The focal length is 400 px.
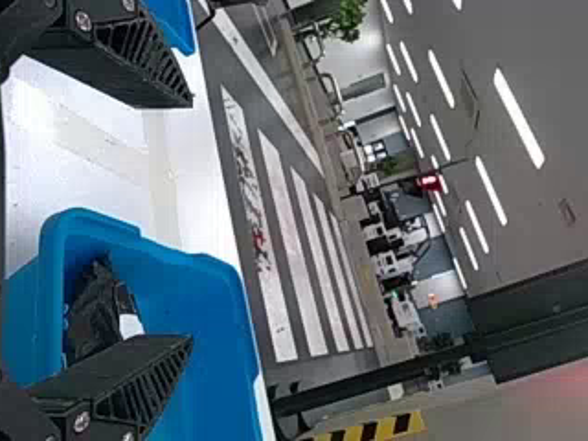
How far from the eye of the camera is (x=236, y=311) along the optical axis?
440 millimetres

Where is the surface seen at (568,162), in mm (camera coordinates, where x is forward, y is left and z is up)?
(3457, -2574, 545)

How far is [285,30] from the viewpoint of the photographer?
7.350 metres

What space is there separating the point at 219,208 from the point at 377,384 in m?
1.171

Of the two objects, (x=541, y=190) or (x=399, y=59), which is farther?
(x=399, y=59)

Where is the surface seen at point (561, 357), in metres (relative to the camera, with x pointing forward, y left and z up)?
(1.415, -1.022, -0.526)

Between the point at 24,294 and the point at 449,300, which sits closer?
the point at 24,294

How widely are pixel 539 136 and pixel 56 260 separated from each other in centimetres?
460.9

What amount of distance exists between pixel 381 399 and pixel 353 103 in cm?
535.3

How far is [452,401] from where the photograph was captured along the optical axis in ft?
6.899

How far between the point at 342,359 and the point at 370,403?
0.936 meters

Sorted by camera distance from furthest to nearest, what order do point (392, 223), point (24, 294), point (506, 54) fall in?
point (392, 223) → point (506, 54) → point (24, 294)

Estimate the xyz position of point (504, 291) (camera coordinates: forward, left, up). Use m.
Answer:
(1.535, -0.855, -0.289)

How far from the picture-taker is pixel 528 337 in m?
1.377

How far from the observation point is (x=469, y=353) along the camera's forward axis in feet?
4.633

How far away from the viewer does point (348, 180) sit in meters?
7.858

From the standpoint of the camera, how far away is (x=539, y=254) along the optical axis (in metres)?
4.978

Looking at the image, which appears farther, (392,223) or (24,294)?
(392,223)

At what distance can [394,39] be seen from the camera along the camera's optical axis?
283.38 inches

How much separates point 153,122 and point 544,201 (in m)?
4.830

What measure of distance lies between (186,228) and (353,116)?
7726 millimetres

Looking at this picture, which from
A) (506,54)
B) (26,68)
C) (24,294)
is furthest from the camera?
(506,54)

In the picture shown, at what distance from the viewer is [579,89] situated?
2.922 meters
